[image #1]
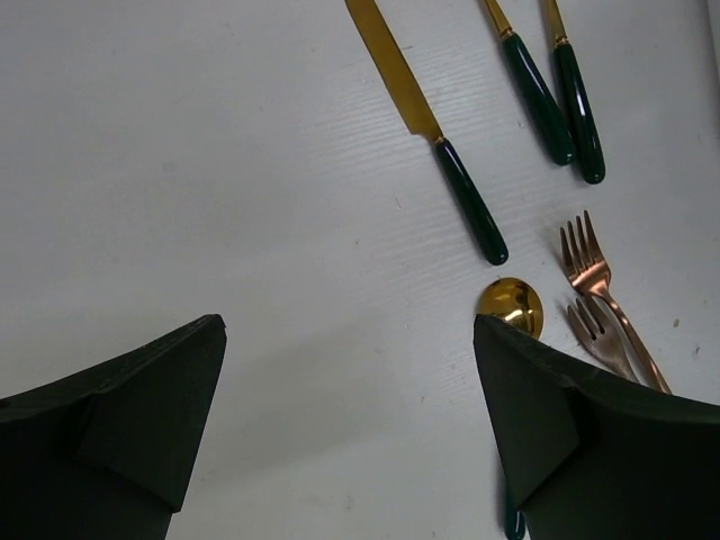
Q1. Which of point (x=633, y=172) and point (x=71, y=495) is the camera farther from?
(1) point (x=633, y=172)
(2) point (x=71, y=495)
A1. 1

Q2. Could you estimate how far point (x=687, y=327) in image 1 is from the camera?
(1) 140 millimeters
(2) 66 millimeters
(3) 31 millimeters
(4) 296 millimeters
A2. 4

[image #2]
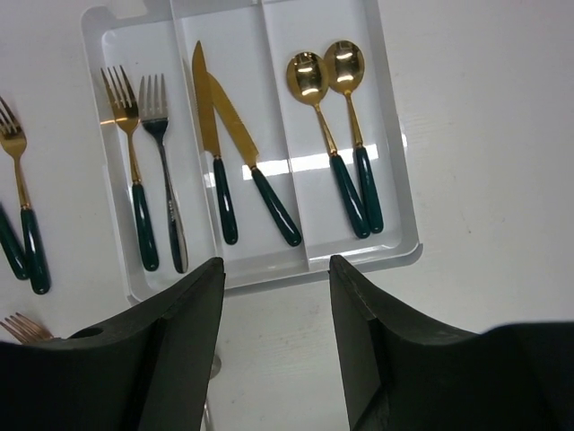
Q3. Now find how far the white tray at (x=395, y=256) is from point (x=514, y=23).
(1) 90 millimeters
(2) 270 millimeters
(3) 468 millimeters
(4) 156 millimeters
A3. 2

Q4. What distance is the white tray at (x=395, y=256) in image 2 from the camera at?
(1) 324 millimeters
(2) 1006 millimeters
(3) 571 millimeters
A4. 1

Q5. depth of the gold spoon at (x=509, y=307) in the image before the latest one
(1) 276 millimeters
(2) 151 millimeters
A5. 1

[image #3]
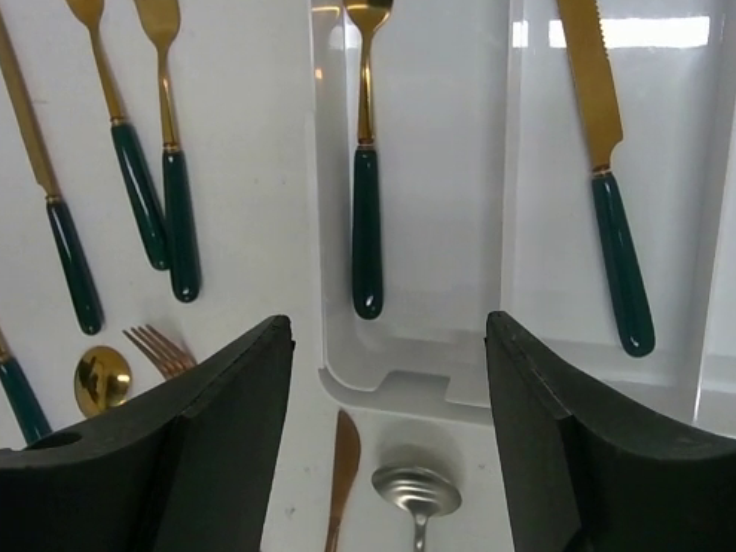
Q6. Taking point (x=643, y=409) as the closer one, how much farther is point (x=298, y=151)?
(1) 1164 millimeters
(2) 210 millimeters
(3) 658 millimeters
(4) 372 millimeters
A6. 2

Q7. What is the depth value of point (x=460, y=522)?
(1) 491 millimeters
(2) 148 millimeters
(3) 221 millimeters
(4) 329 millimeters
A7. 4

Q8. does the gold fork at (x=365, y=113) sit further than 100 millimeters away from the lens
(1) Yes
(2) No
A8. 1

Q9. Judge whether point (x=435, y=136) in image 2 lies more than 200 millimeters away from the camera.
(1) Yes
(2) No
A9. 1

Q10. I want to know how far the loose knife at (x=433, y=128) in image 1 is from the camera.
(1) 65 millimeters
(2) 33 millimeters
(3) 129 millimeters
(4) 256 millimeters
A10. 4

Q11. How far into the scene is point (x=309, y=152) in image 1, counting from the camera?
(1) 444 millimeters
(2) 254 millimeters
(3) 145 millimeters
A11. 2

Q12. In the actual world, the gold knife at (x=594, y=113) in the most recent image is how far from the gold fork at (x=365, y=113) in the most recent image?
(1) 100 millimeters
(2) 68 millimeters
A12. 1

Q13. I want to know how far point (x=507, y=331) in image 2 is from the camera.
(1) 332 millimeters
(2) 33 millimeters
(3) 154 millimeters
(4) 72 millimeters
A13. 2

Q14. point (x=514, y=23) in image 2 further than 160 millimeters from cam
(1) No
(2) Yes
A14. 2

